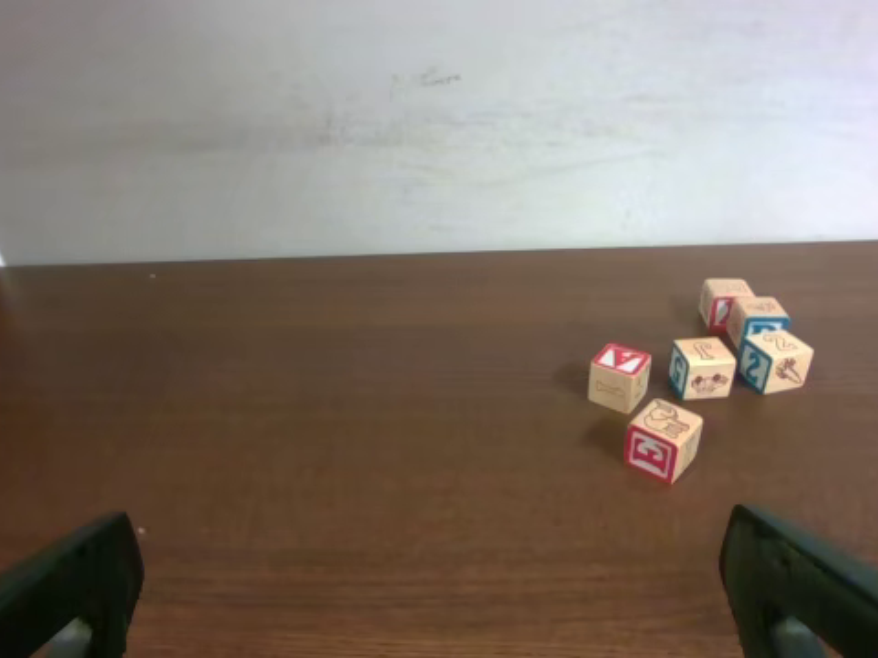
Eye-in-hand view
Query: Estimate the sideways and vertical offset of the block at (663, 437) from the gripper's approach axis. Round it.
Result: Go 12cm right and 12cm down.
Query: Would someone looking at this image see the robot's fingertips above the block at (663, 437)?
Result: No.
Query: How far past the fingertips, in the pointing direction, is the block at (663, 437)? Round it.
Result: I'd say 19cm.
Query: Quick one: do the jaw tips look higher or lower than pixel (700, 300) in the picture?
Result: In the picture, the jaw tips appear lower than pixel (700, 300).
